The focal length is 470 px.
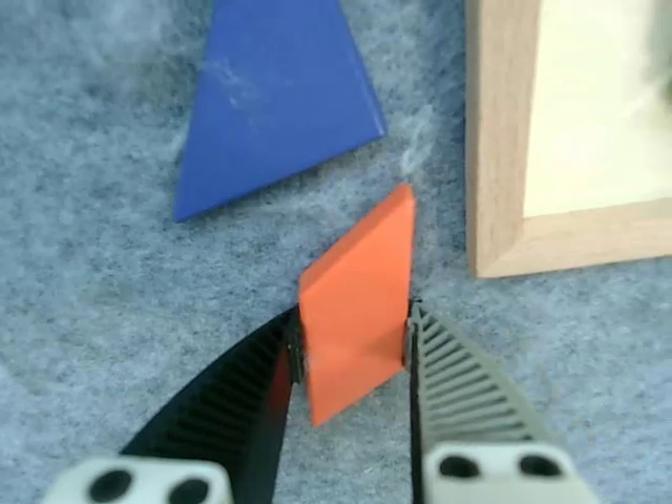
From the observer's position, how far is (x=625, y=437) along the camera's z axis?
152 mm

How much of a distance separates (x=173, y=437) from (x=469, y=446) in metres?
0.05

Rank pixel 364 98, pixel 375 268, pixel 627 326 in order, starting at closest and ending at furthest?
pixel 364 98
pixel 375 268
pixel 627 326

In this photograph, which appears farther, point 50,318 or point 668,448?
point 668,448

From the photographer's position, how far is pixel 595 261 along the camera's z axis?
0.10 meters

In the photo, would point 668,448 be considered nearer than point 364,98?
No

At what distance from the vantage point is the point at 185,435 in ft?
0.28

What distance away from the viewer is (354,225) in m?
0.11

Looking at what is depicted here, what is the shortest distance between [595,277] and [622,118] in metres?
0.04

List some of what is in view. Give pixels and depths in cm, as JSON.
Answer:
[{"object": "dark blue triangle", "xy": [274, 95], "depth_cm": 8.2}]

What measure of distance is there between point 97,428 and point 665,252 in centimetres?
16.0

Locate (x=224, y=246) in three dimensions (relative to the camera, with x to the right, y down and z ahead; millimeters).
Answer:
(-26, -1, 110)

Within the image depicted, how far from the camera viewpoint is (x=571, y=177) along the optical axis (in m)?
0.10

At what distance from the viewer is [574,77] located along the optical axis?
88 millimetres

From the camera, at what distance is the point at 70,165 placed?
9.8cm

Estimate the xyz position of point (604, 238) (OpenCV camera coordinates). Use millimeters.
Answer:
(57, -3, 101)

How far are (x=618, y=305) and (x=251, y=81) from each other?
0.10m

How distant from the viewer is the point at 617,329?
126 millimetres
